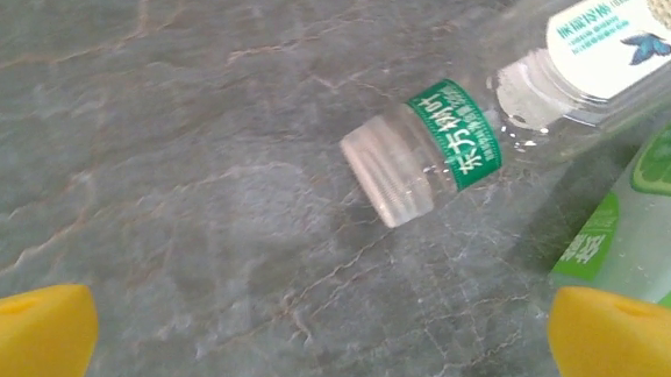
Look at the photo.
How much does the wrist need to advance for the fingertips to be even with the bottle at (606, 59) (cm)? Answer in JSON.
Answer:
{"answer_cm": 7.3}
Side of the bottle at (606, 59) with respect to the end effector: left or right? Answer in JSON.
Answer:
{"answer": "right"}
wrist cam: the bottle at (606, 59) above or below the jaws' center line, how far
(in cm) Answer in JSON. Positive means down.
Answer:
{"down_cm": -3.1}
